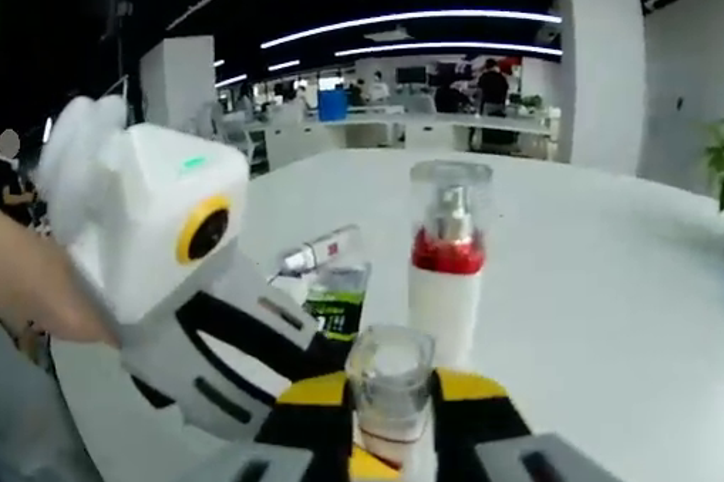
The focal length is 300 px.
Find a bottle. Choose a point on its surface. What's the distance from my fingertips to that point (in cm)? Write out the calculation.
Where the fingertips would meet: at (417, 361), depth: about 12.8 cm
Bottle: at (447, 249), depth: about 14.2 cm
Forward = object depth - fingertip depth = 14.2 - 12.8 = 1.4 cm
Right of the fingertips: about 1.5 cm
Down from the fingertips: about -5.1 cm
Distance = sqrt(forward^2 + right^2 + down^2) = sqrt(1.4^2 + 1.5^2 + (-5.1)^2) = 5.5 cm
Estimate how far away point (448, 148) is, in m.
2.29
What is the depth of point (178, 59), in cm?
294.2
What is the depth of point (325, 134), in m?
2.64
